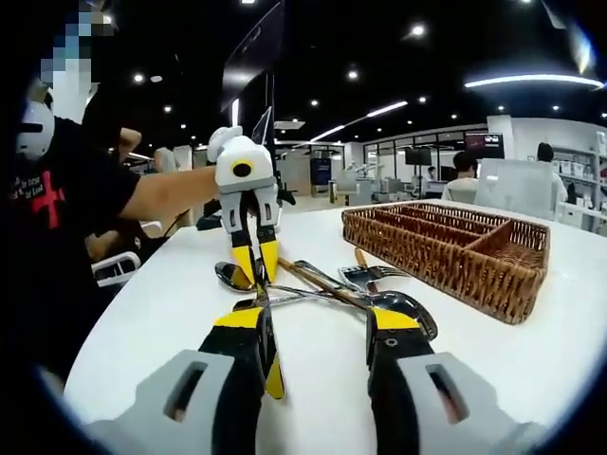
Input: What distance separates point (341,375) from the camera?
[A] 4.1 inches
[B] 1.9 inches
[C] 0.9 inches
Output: A
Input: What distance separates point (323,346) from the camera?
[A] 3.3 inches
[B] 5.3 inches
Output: B
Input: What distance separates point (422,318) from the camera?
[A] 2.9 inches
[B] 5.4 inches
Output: B
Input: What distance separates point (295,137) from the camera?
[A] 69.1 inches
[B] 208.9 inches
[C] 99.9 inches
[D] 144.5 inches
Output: B
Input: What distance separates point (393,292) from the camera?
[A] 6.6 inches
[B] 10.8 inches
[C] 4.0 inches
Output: A
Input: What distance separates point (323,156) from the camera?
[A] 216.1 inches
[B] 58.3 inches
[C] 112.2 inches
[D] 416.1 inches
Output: A
